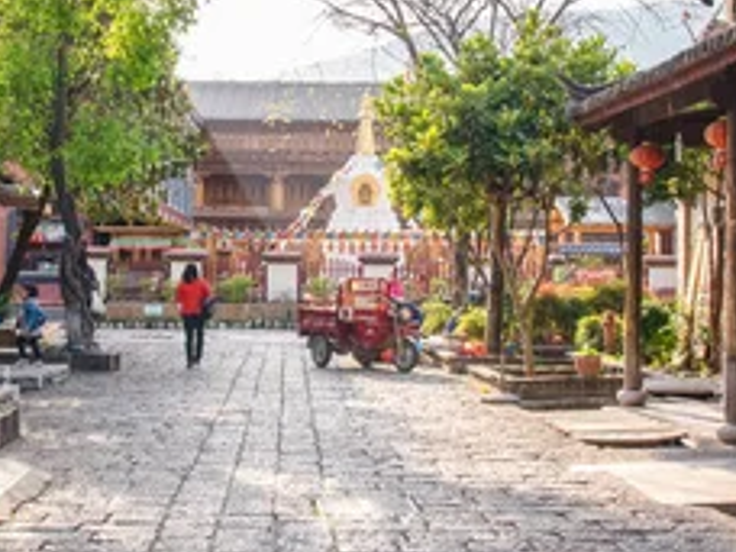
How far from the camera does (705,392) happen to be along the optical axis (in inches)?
627

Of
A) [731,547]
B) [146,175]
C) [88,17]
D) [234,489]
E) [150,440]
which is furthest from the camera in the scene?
[146,175]

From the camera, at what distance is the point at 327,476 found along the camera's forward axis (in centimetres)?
1008

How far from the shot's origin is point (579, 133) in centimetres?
1642

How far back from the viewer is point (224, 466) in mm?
10533

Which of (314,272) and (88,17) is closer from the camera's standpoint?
(88,17)

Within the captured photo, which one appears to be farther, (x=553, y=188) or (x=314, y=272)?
(x=314, y=272)

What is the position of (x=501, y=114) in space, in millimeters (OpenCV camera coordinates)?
(1469, -1777, 16304)

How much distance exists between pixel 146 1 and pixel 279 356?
753 centimetres

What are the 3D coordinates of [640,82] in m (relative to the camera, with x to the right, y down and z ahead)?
(2.34, -1.67, 12.79)

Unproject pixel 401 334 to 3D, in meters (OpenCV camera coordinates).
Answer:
(0.47, 0.81, 20.94)

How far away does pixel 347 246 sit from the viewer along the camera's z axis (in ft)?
109

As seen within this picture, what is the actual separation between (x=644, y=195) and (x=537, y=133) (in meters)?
1.41

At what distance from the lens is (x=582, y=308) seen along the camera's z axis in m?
23.4

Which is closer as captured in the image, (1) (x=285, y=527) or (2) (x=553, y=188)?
(1) (x=285, y=527)

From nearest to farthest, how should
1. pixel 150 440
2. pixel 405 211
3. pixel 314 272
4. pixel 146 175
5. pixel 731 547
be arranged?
pixel 731 547
pixel 150 440
pixel 405 211
pixel 146 175
pixel 314 272

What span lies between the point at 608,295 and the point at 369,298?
3977 millimetres

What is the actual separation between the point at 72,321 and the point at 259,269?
16765 millimetres

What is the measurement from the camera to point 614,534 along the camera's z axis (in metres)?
7.92

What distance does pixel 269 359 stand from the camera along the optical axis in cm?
2279

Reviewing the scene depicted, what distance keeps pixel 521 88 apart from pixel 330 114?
35.6 metres

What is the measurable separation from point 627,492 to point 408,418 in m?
4.92

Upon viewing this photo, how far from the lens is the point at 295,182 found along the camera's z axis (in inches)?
1946
